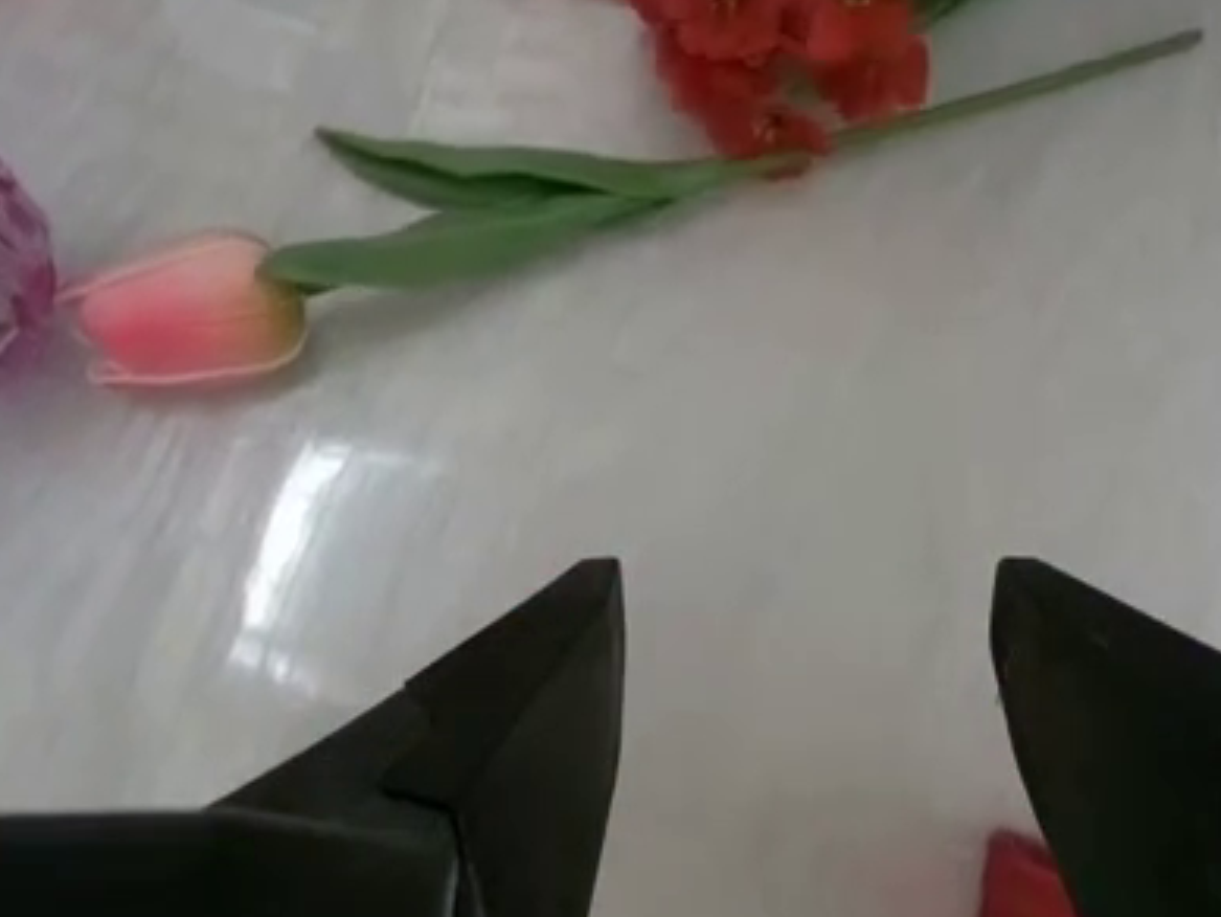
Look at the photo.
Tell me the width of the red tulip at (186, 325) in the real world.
roughly 3.9 cm

